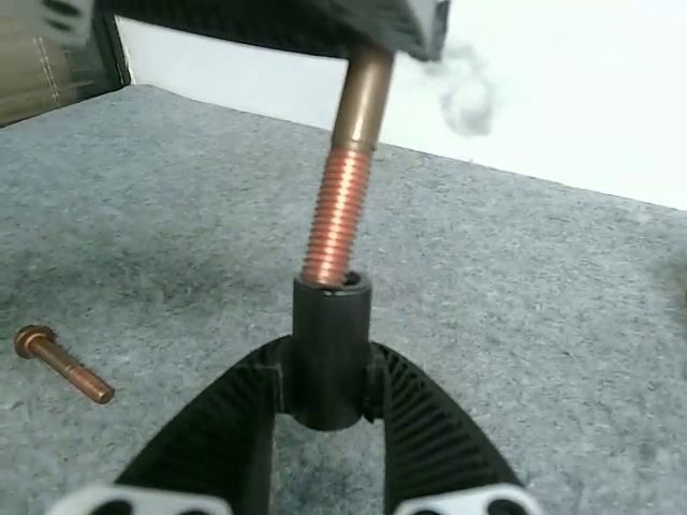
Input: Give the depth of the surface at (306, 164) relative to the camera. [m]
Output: 0.491 m
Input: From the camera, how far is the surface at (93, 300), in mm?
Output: 326 mm
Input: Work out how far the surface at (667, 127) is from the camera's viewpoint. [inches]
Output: 15.1 in
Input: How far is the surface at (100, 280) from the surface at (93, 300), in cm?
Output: 2.2 cm
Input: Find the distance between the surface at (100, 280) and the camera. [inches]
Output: 13.5 in
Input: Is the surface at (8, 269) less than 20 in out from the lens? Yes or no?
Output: Yes
